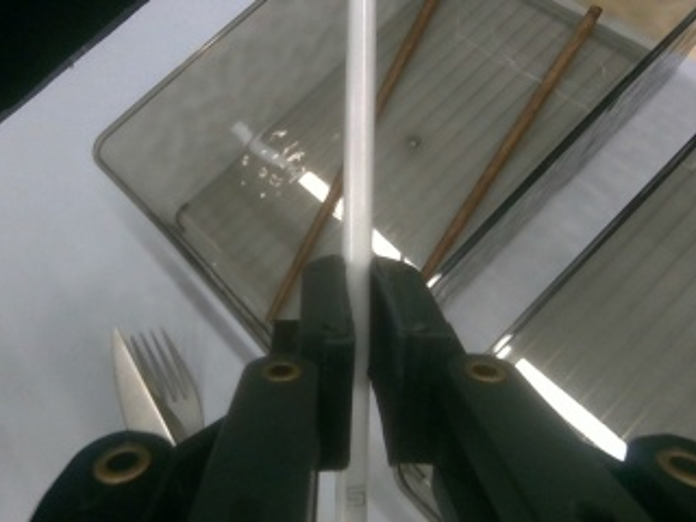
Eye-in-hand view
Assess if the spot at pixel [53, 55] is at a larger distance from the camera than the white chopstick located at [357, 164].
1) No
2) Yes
2
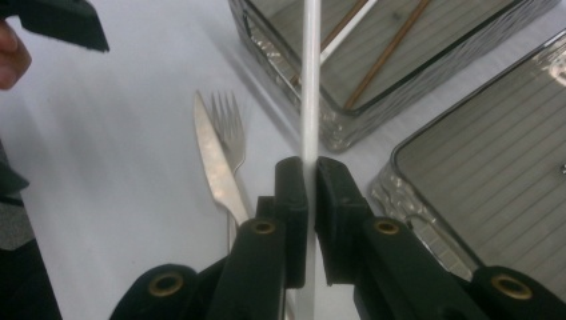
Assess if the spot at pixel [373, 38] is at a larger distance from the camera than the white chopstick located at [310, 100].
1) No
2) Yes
2
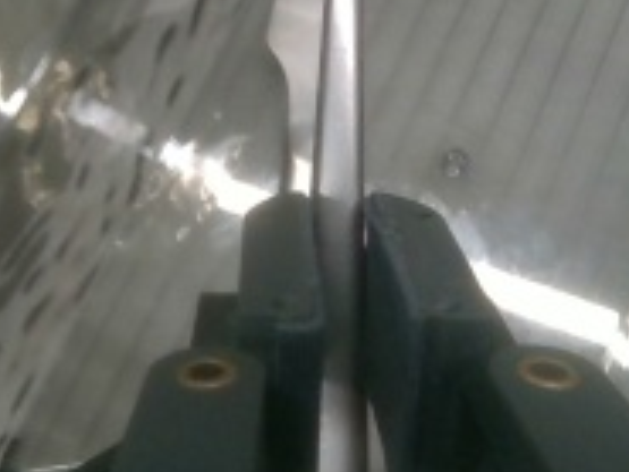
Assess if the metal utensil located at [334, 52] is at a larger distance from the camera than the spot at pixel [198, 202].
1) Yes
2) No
2
